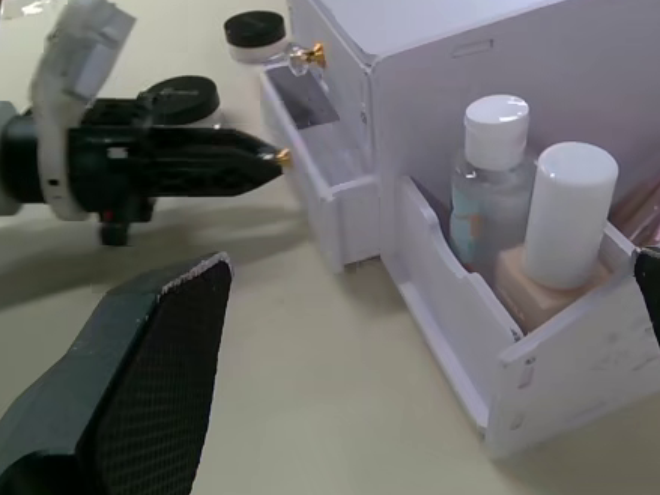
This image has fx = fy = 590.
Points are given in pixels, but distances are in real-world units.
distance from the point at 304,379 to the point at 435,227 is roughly 9 cm
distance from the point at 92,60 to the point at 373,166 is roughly 14 cm
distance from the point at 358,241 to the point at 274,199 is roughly 9 cm
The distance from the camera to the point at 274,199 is 36 cm.
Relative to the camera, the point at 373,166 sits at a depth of 27 cm.
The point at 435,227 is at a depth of 24 cm.
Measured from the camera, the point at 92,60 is 28 cm away.
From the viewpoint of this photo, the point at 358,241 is 30 cm away.
